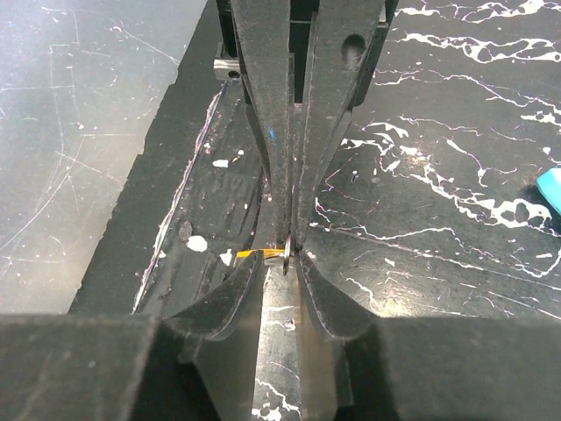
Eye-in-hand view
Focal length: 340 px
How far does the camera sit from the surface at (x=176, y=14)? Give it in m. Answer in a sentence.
The distance between the lens and the surface at (x=176, y=14) is 0.375 m.
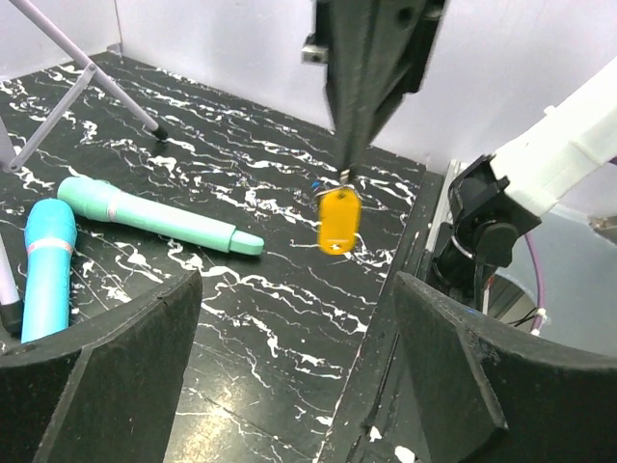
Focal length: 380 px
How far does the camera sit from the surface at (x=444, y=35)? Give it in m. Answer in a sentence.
The distance between the lens and the surface at (x=444, y=35) is 0.567 m.
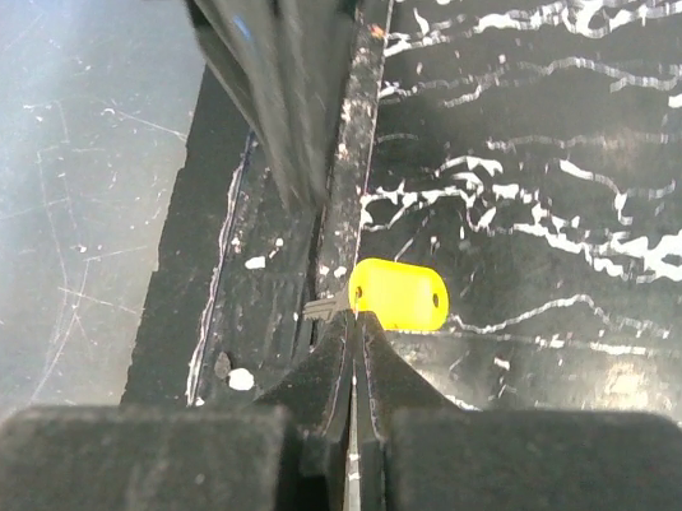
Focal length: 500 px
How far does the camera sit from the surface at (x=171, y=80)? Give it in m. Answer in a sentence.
The distance between the lens and the surface at (x=171, y=80) is 0.418 m.
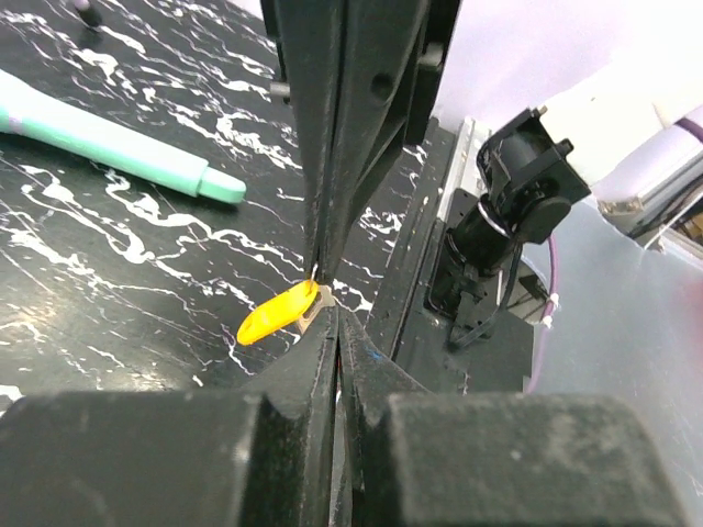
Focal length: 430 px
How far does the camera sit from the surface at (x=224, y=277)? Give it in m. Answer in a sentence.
The distance between the lens and the surface at (x=224, y=277) is 0.330 m.
